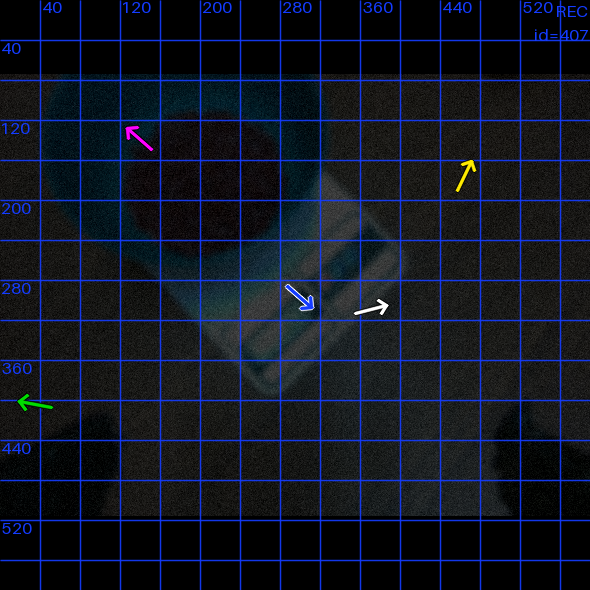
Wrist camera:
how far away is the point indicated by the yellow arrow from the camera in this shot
344 millimeters.

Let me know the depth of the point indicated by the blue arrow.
299 millimeters.

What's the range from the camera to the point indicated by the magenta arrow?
294 millimeters.

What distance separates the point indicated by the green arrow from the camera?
305 millimeters.

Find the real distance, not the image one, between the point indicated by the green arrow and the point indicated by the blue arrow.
230 millimeters.

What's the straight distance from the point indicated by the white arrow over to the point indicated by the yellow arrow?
153 millimeters.

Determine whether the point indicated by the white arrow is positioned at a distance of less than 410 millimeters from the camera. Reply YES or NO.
YES.

